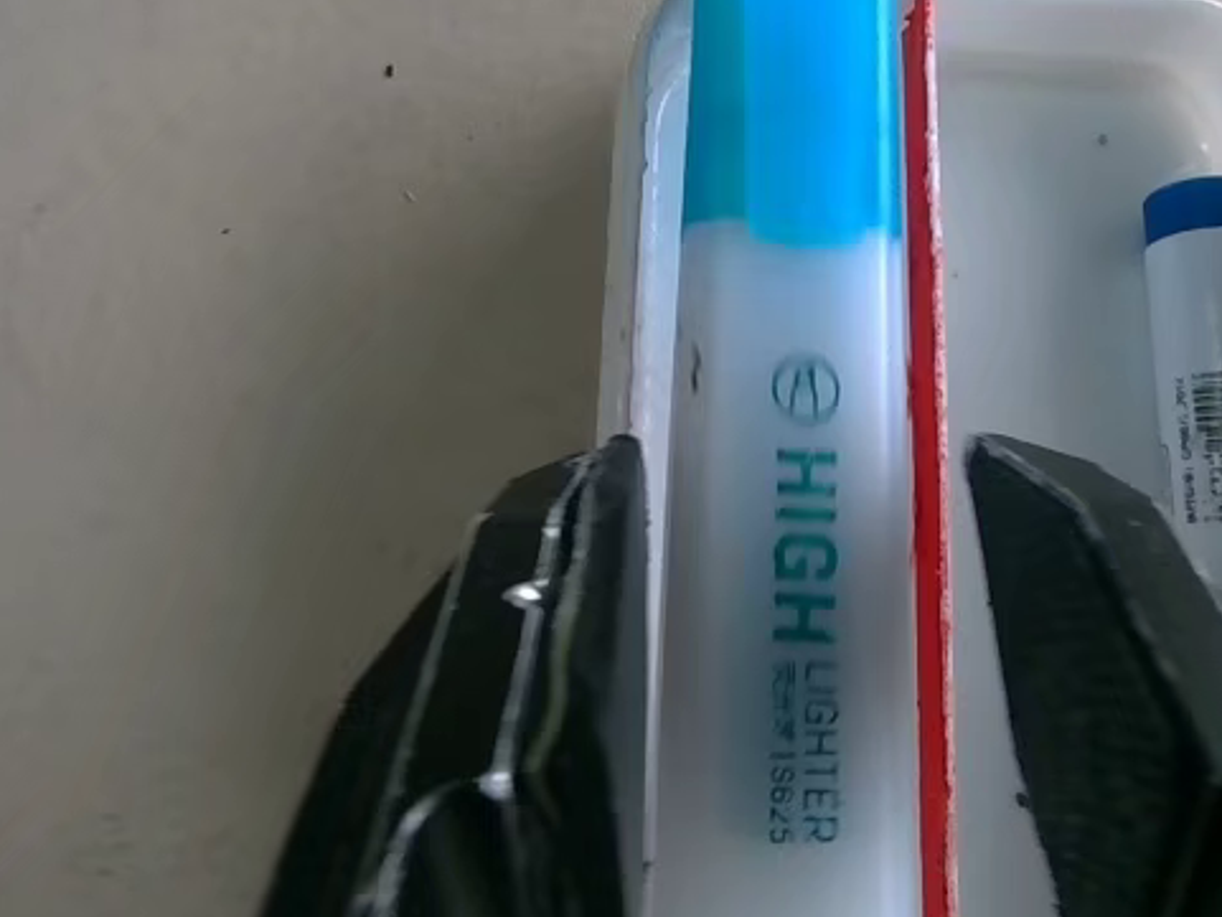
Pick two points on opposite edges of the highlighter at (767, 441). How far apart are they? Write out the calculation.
Real span ≈ 2.3 cm
Edge pixels: (674, 441), (908, 441)
Apparent span = 908 − 674 = 234 px
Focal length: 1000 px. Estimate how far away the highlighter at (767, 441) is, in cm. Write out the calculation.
Distance from the camera = focal length × real span / apparent span = 1000 × 2.3 / 234 = 9.8 cm
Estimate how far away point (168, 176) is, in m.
0.137
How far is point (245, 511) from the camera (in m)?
0.127
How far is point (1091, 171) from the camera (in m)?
0.138
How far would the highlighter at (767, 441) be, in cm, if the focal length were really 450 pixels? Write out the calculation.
Distance from the camera = focal length × real span / apparent span = 450 × 2.3 / 234 = 4.4 cm
